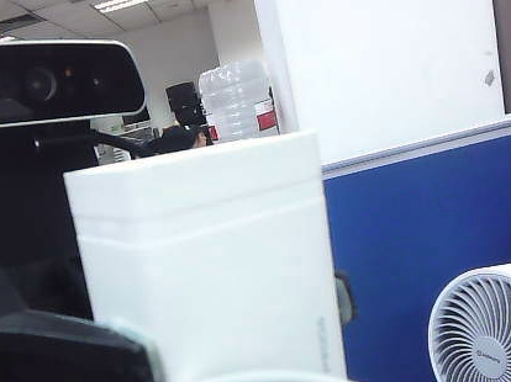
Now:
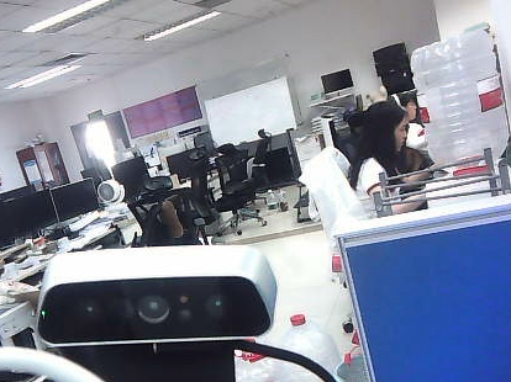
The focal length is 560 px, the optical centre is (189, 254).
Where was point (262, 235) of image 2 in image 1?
hidden
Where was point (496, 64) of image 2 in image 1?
[269, 90]
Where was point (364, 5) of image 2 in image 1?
[155, 44]
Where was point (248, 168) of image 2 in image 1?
hidden
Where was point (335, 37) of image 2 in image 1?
hidden
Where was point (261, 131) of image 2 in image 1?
hidden
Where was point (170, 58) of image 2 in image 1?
out of view
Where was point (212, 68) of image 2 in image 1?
hidden
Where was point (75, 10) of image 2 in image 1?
out of view
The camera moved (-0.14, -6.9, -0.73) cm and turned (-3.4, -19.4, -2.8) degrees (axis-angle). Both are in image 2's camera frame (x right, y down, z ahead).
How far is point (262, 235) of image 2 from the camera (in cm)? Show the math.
In image 1: hidden, so can't triangulate
Depth ≈ 473.8 cm
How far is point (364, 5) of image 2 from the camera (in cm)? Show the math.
In image 1: (155, 44)
Lens distortion: small
With the camera's turn undone = (155, 44) rotated by (3.4, 19.4, 2.8) degrees = (363, -2)
Shift in y = -2 - 5 = -7 px, too small to triangulate
Depth ≈ 532.4 cm
